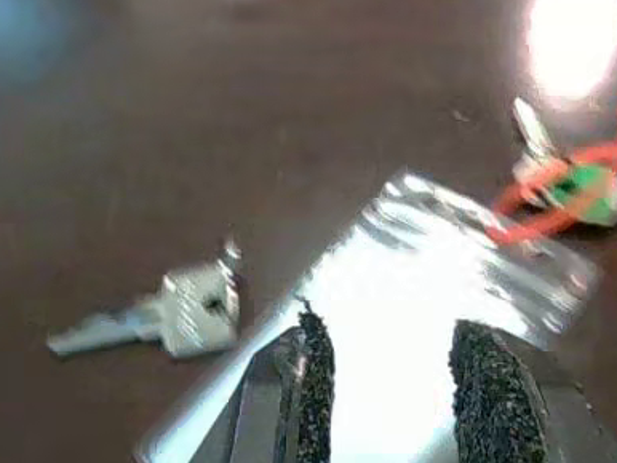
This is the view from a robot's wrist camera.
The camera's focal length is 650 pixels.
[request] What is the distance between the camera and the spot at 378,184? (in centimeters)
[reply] Approx. 16.8 cm.
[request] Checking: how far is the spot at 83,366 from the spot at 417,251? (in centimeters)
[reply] Approx. 8.4 cm.
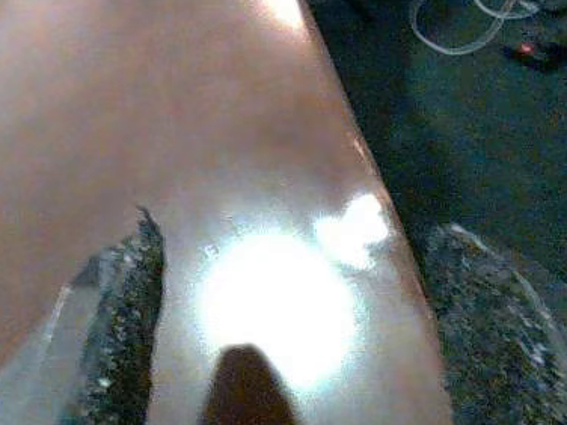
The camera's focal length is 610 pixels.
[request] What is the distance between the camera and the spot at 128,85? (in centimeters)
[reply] Approx. 19.5 cm.
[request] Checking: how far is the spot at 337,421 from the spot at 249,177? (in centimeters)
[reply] Approx. 6.8 cm.
